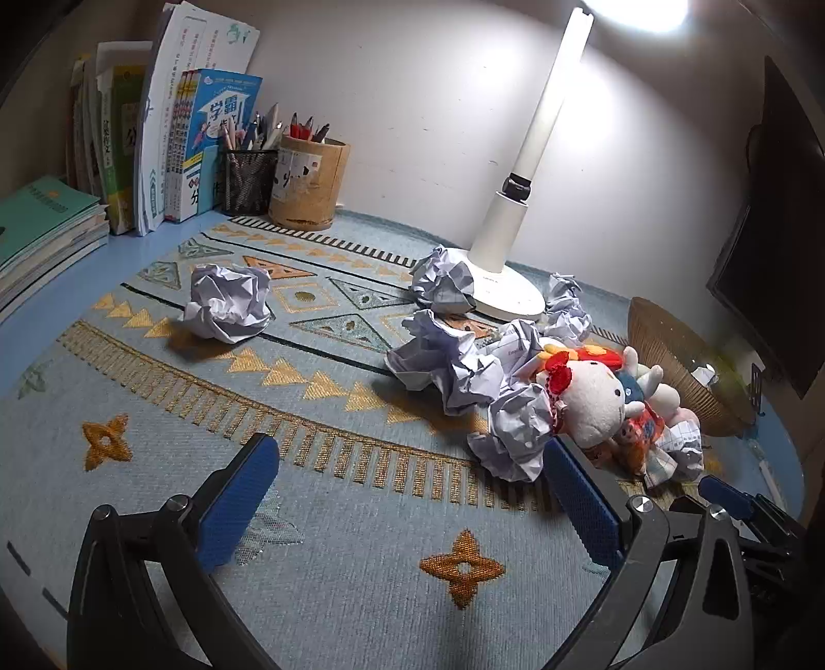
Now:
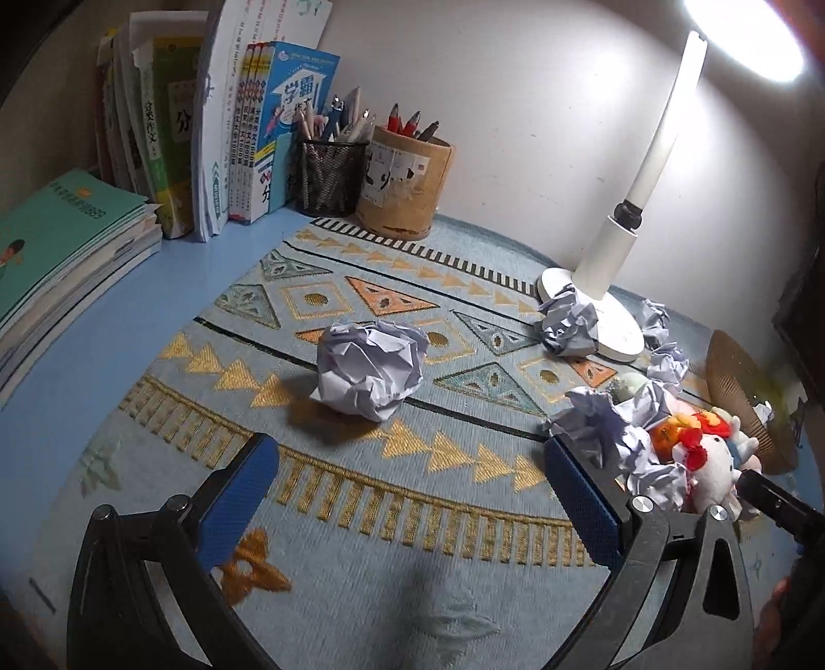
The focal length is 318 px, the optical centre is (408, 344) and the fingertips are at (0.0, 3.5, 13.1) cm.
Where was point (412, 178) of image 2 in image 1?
[308, 174]
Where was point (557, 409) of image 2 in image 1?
[402, 344]
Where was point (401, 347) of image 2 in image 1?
[241, 278]
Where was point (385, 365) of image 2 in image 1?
[233, 295]
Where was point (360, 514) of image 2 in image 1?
[196, 409]
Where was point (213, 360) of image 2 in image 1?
[127, 309]
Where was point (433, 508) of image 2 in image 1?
[257, 413]
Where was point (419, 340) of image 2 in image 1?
[261, 277]
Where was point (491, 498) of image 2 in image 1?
[317, 412]
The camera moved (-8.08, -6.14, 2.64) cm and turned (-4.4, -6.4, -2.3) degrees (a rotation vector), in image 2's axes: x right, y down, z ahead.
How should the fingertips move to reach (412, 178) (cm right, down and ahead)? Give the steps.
Same point in image 1: (308, 174)
Lens distortion: too large to triangulate
Depth ≈ 29.9 cm
Right of the camera ≈ 0.4 cm
Down from the camera ≈ -17.3 cm
Offset = (right, down, depth) - fingertips = (0.4, -17.3, 29.9) - (0.0, 3.5, 13.1) = (0.4, -20.8, 16.8) cm
Would the fingertips close on that exact spot? no
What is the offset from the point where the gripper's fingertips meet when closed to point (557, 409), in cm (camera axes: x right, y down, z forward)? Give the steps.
Same point in image 1: (402, 344)
Lens distortion: too large to triangulate
Depth ≈ 22.0 cm
Right of the camera ≈ 11.3 cm
Down from the camera ≈ 5.0 cm
Offset = (right, down, depth) - fingertips = (11.3, 5.0, 22.0) - (0.0, 3.5, 13.1) = (11.3, 1.5, 8.9) cm
Would the fingertips close on that exact spot? no
